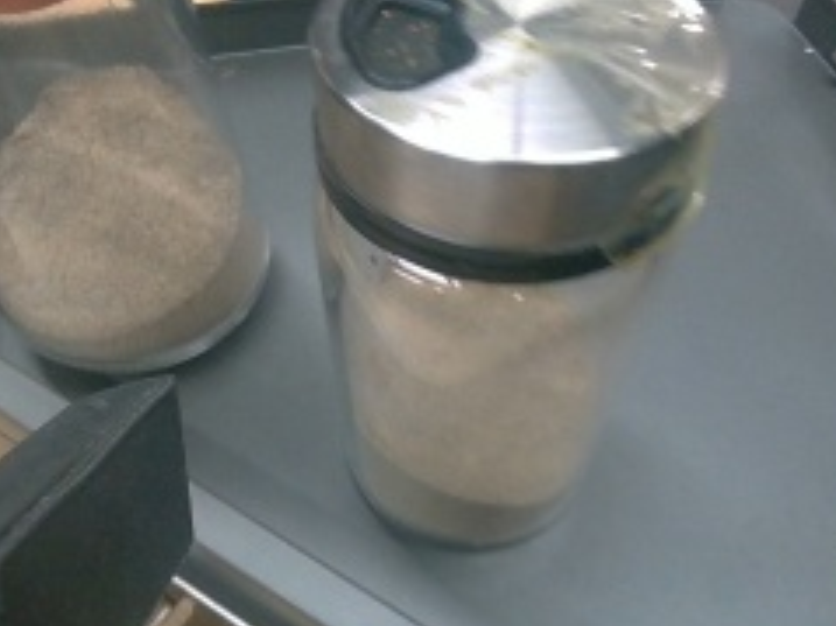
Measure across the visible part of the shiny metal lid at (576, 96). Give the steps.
Physical size ≈ 4.6 cm
Endpoints: (320, 96), (718, 96)
Size in the image = 718 - 320 = 398 px
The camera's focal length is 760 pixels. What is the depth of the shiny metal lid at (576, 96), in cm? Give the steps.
Distance from the camera = focal length × physical size / size in the image = 760 × 4.6 / 398 = 8.8 cm
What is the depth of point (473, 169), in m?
0.08
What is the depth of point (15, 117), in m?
0.13
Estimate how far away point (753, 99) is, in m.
0.25
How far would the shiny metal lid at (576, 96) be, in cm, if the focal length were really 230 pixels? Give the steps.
Distance from the camera = focal length × physical size / size in the image = 230 × 4.6 / 398 = 2.7 cm
